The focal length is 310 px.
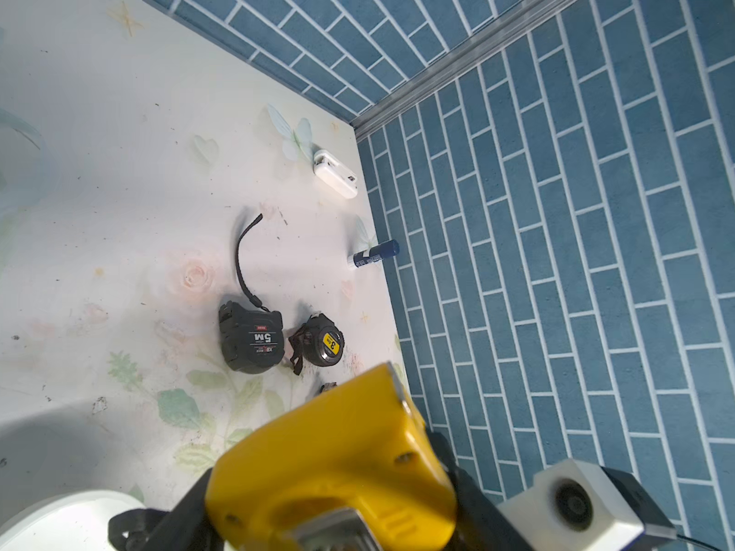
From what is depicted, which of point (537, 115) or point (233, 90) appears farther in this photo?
point (537, 115)

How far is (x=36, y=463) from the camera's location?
0.183 m

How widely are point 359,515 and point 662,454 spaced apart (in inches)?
26.66

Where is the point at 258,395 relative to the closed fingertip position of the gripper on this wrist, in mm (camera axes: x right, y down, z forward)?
(-121, 80, 261)

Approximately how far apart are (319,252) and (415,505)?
462mm

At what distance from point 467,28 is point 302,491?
28.01 inches

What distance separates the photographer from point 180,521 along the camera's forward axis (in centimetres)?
6.2

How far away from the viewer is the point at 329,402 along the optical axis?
7.2 cm

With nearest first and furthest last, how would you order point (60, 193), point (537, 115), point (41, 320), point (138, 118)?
point (41, 320)
point (60, 193)
point (138, 118)
point (537, 115)

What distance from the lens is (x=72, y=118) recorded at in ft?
0.825

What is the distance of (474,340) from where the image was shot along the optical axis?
0.649 metres

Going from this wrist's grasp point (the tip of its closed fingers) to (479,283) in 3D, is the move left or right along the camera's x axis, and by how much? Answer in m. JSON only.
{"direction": "right", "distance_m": 0.227}

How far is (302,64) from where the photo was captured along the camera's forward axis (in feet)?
1.800

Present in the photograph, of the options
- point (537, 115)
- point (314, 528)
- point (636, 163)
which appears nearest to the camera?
point (314, 528)

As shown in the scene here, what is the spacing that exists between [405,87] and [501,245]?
1.189 ft

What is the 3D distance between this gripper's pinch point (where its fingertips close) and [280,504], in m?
0.031

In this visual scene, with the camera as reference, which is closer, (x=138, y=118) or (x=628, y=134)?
(x=138, y=118)

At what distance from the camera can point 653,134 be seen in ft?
1.690

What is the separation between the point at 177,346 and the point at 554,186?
613 millimetres

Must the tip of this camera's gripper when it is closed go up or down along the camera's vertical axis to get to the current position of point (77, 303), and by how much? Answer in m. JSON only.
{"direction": "up", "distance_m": 0.036}

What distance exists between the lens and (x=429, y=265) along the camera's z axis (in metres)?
0.687

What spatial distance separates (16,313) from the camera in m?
0.193

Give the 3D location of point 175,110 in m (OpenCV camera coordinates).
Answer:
(-0.221, -0.176, 0.340)

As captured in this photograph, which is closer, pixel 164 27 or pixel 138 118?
pixel 138 118

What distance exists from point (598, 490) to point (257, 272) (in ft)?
1.185

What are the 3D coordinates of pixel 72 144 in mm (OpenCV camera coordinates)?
(-258, -107, 247)

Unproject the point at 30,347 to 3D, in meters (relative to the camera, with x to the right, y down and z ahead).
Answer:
(-0.247, 0.049, 0.195)
